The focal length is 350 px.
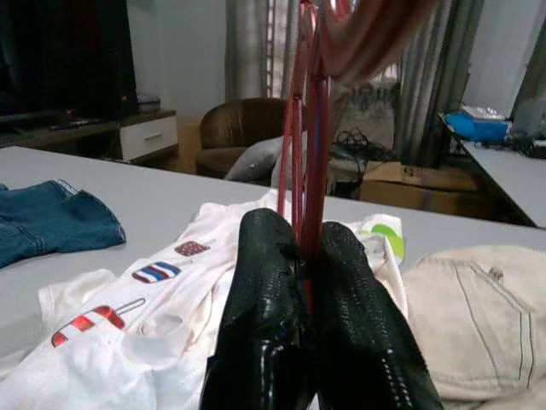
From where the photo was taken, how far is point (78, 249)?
0.498 m

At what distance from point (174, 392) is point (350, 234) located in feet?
0.589

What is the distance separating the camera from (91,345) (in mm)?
265

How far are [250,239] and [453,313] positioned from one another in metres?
0.262

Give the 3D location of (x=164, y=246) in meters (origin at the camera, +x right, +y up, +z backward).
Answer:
(-0.164, -0.065, -0.520)

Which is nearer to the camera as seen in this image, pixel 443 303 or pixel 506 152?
pixel 443 303

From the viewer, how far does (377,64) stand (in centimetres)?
6.1

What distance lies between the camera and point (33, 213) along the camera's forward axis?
570mm

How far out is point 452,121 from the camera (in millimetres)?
1325

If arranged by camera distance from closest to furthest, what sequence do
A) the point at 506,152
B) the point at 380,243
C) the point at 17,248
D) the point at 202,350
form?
the point at 202,350
the point at 380,243
the point at 17,248
the point at 506,152

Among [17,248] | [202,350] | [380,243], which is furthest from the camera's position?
[17,248]

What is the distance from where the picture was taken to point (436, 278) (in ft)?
1.000

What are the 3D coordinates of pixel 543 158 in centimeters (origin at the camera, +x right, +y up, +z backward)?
(85.8, 14.2, -108.9)

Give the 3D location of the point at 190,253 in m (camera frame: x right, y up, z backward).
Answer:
(-0.108, -0.066, -0.451)

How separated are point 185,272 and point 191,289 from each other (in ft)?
0.129

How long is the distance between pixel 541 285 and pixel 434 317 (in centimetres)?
10.5

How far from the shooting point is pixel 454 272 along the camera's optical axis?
0.320 m

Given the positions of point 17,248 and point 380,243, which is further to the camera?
point 17,248

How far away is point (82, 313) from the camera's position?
302 millimetres

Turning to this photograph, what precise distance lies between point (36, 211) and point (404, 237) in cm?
61.0

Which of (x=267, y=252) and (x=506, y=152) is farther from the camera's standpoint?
(x=506, y=152)

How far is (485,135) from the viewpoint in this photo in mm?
1254

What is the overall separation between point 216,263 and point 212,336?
11.8cm
